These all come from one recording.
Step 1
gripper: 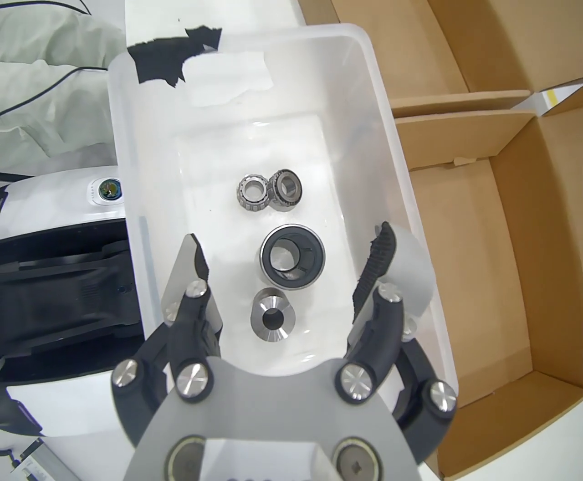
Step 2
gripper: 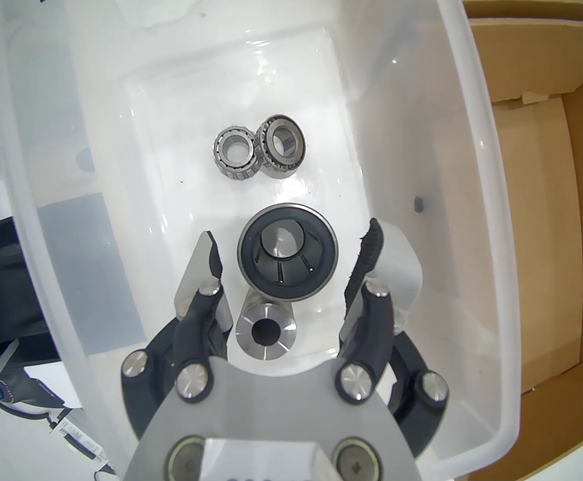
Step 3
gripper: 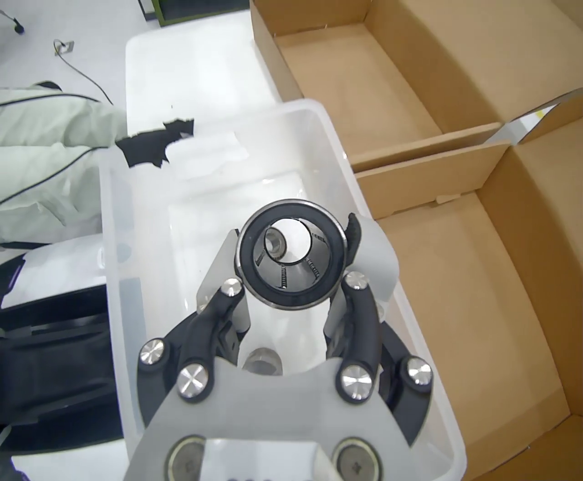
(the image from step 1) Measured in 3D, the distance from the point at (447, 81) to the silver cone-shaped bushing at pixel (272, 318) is 36.6 cm.
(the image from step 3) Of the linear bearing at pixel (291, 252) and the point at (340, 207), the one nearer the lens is the point at (340, 207).
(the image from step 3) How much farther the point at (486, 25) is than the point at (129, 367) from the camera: 11.6 cm.
